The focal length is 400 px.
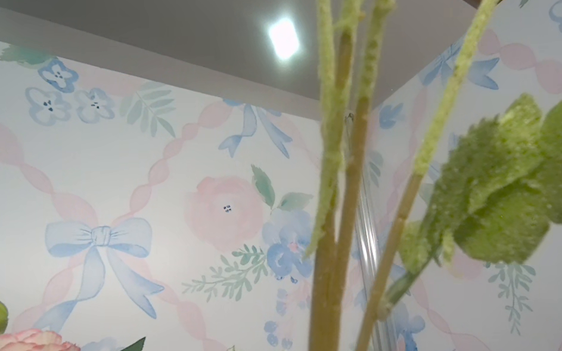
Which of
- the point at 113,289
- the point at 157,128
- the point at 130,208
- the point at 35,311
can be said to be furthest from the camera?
the point at 157,128

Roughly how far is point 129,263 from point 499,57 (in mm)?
678

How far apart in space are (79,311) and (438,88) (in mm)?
707

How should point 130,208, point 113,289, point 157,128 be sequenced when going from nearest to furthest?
point 113,289
point 130,208
point 157,128

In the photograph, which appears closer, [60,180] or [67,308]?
[67,308]

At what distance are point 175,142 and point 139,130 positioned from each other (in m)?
0.062

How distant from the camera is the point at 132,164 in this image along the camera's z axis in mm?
701

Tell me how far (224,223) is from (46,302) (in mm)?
293

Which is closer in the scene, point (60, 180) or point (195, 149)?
point (60, 180)

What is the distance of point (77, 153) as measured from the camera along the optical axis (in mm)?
666

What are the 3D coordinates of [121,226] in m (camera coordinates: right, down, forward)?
(-0.247, 0.080, 0.653)

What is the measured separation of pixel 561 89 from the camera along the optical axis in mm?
568

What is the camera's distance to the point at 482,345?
62.3 centimetres

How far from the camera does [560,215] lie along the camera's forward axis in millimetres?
99

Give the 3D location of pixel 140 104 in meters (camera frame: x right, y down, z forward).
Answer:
(-0.241, -0.110, 0.752)

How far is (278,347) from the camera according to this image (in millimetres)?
697

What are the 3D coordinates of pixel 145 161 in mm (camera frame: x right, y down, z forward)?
(-226, -17, 715)

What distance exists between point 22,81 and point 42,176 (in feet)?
0.475

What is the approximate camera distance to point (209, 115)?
81.5 centimetres

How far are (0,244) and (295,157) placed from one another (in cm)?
52.8

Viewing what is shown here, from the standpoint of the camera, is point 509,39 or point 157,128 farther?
point 157,128

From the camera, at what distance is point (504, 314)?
59.8 cm

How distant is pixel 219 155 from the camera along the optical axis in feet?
2.600
